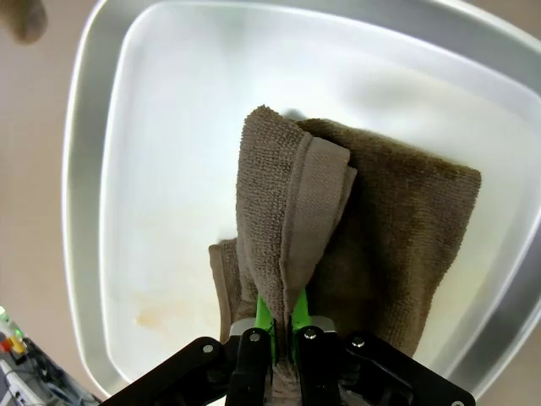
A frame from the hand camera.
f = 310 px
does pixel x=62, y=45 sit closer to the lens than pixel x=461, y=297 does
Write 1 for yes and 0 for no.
0

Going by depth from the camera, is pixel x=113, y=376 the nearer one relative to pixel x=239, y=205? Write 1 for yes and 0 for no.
0

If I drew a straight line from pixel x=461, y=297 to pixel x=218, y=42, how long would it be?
19.1 cm.

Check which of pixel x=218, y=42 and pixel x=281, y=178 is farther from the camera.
Pixel x=218, y=42.

